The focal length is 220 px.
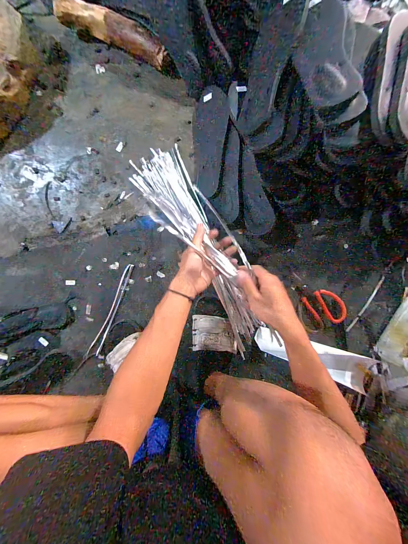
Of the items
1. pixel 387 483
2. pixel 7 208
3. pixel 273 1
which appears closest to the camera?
pixel 273 1

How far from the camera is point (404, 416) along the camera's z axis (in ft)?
1.63

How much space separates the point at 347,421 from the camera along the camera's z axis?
1.060 feet

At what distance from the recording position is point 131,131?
568mm

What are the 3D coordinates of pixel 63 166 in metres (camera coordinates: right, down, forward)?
(-0.363, -0.273, 0.568)

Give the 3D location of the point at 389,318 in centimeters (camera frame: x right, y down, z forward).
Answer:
(46.7, 11.6, 55.2)

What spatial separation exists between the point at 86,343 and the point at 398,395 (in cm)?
76.3

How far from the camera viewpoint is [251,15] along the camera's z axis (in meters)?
0.45

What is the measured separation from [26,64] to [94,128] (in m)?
0.19

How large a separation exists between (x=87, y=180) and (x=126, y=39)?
0.35m

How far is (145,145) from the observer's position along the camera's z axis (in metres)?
0.56

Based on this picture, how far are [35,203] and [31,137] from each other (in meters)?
0.16

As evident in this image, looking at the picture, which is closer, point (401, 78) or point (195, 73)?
point (401, 78)

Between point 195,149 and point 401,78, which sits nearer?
point 401,78

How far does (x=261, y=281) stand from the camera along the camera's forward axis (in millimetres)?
385

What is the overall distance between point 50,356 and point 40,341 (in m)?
0.04

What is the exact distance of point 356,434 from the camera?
31.8cm

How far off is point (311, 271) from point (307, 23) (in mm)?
475

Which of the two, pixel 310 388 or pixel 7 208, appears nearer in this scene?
pixel 310 388

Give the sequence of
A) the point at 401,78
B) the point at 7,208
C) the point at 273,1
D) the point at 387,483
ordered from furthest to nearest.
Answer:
the point at 7,208
the point at 387,483
the point at 273,1
the point at 401,78

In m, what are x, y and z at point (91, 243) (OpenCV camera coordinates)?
(-0.294, -0.075, 0.577)

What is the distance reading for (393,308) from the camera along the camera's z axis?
1.809ft

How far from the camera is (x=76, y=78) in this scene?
1.821ft
